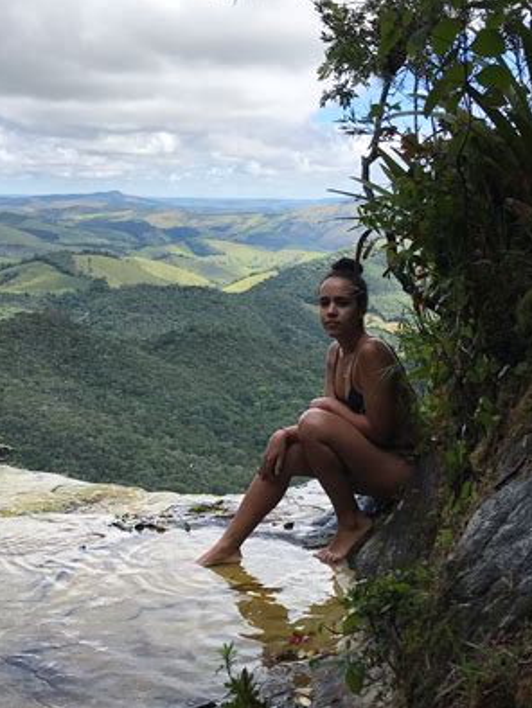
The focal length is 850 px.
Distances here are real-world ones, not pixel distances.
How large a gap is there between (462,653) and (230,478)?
40.9 metres

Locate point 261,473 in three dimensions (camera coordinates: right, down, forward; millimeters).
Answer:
(-28, 790, 5671)

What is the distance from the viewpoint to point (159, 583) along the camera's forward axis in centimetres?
529

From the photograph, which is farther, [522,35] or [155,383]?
[155,383]

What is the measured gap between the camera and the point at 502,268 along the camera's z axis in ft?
12.1

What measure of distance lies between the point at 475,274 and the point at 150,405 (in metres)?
59.1

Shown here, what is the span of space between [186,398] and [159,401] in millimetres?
2789

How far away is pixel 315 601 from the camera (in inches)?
195

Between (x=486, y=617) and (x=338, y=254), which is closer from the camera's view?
(x=486, y=617)

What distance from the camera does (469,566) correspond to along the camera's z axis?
2.54 m

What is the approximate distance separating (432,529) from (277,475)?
1.47 m

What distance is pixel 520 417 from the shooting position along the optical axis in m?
3.27

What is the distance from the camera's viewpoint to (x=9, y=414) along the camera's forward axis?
4969cm

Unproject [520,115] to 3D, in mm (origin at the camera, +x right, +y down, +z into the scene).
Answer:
(1140, -1068, 3747)

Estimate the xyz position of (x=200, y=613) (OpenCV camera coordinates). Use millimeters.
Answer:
(-358, 1425, 4741)

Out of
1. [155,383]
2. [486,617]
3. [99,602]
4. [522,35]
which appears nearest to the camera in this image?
[486,617]

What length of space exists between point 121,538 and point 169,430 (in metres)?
50.7

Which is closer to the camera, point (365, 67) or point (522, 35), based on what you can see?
point (522, 35)

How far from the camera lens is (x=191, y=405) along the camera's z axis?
64379 mm

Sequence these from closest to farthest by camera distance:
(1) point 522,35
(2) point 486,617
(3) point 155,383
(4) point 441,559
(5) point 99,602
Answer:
1. (2) point 486,617
2. (4) point 441,559
3. (1) point 522,35
4. (5) point 99,602
5. (3) point 155,383

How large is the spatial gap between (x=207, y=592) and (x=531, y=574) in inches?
124

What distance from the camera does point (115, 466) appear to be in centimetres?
4387

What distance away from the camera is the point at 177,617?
4688 millimetres
